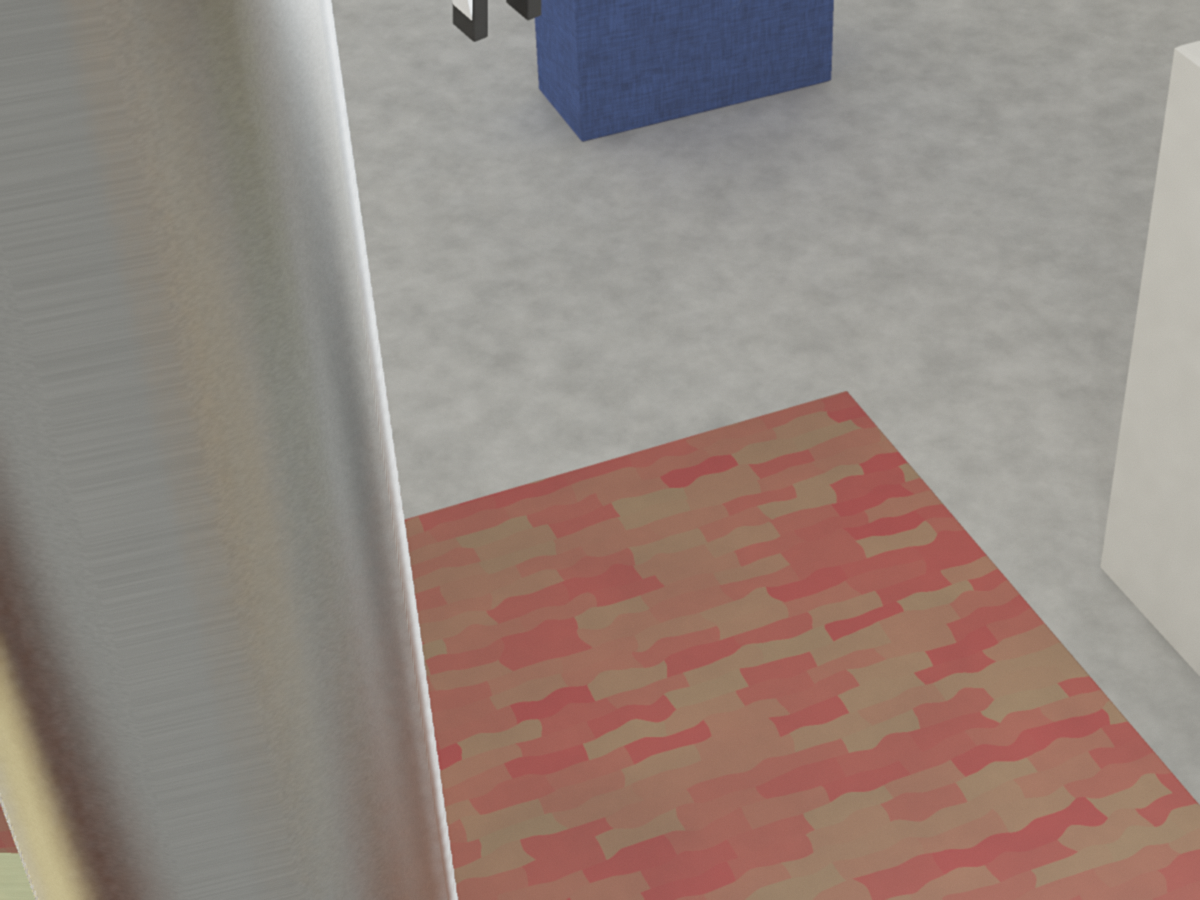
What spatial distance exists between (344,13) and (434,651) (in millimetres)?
2660

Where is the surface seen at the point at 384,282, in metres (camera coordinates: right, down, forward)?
(-0.298, -0.231, 3.025)

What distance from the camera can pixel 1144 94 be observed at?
334.8cm

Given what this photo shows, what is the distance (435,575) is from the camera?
119.3cm

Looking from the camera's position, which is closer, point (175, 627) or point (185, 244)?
point (185, 244)

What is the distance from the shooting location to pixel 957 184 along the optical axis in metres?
3.168

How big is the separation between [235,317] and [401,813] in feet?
0.422

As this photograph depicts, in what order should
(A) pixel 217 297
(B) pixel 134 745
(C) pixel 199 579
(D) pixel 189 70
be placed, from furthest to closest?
(B) pixel 134 745, (C) pixel 199 579, (A) pixel 217 297, (D) pixel 189 70

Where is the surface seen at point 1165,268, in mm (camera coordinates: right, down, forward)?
(572, -184, 2216)

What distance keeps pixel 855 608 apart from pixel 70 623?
85.9 centimetres

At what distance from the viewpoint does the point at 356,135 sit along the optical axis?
3.338 m

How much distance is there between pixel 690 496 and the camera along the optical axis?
1.237 meters

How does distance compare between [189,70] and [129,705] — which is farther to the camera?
[129,705]

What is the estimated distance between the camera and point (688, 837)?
104.1cm

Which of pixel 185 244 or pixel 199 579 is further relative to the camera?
pixel 199 579

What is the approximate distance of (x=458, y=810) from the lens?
3.476ft

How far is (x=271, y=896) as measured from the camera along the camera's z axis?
38.3 cm

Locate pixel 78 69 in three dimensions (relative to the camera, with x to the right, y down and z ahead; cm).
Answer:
(-6.4, -4.6, 26.7)

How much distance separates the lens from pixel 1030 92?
336.5cm

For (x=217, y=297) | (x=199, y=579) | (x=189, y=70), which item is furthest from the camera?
(x=199, y=579)

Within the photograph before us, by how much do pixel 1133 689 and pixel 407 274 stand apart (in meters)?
1.190

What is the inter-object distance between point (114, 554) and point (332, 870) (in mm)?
93

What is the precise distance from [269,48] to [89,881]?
164 mm
